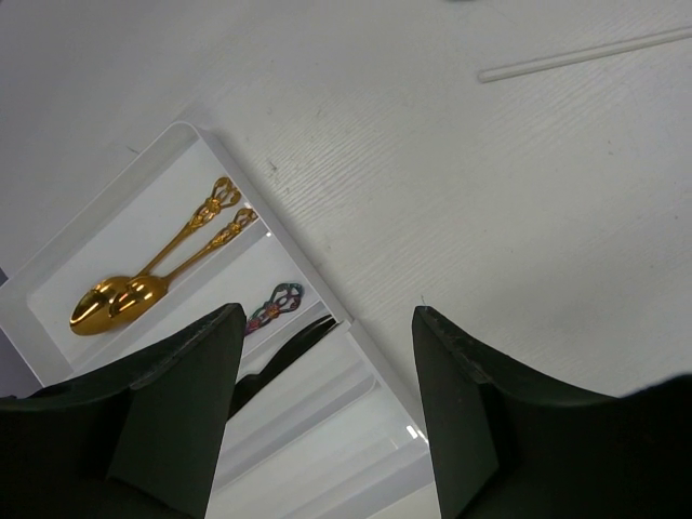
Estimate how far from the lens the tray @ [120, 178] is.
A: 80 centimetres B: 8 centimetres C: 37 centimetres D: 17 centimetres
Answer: C: 37 centimetres
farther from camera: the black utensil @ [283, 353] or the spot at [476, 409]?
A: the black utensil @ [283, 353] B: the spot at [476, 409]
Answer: A: the black utensil @ [283, 353]
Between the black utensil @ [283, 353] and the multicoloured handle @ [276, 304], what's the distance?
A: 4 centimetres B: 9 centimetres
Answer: A: 4 centimetres
